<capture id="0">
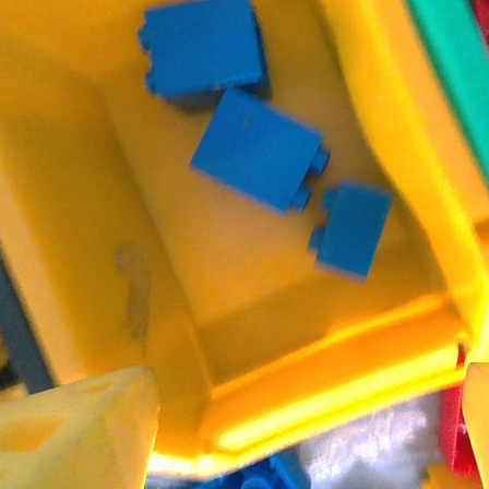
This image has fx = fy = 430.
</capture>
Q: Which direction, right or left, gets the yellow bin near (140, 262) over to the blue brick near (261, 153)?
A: right
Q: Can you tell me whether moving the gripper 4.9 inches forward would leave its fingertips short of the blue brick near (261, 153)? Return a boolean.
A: false
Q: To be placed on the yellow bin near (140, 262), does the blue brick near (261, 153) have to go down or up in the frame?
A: down
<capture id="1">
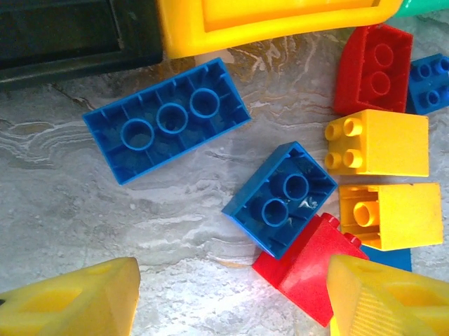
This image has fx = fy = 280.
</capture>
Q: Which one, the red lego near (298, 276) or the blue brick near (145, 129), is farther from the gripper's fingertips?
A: blue brick
